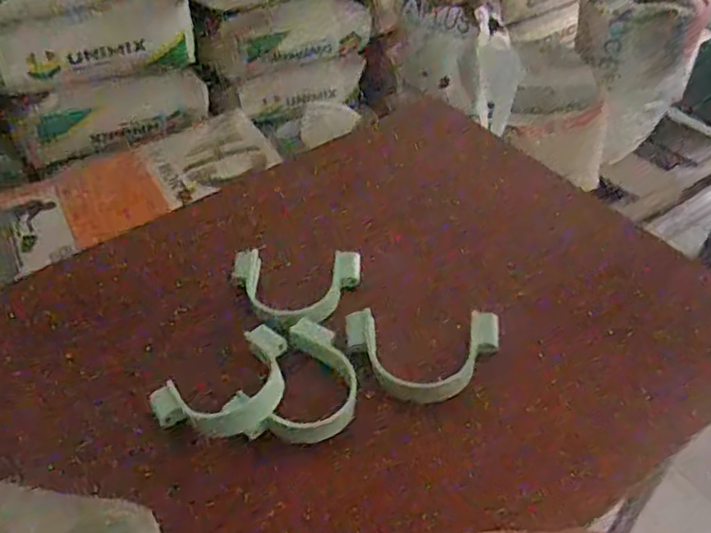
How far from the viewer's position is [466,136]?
97.6cm

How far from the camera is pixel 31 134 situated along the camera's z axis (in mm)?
1181

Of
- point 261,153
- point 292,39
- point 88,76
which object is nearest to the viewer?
point 261,153

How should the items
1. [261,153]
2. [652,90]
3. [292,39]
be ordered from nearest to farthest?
[261,153] < [292,39] < [652,90]

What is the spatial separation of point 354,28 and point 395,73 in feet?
0.772

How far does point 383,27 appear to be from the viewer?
1.372 meters

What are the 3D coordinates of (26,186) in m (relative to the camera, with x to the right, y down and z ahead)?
(-0.603, -0.147, 1.201)

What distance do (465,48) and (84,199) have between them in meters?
0.705

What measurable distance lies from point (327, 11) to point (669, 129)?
97.3 centimetres

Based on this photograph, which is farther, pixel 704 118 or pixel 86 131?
pixel 704 118

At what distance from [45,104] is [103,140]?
11.3cm

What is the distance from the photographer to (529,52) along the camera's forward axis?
1.738 m

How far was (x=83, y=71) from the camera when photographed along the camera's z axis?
3.934ft

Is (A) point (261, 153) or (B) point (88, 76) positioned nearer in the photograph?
(A) point (261, 153)

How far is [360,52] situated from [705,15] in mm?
814

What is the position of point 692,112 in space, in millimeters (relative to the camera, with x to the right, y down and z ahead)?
(869, -397, 1689)

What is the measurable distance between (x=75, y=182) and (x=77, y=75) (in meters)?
0.196

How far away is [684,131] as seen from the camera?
1706mm

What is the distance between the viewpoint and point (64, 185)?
3.867 ft

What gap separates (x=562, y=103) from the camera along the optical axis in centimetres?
175.0

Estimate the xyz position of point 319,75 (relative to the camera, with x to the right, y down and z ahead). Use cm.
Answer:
(-7.4, -39.7, 136.3)

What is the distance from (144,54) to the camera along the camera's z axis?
1233mm

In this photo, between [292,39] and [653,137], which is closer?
[292,39]
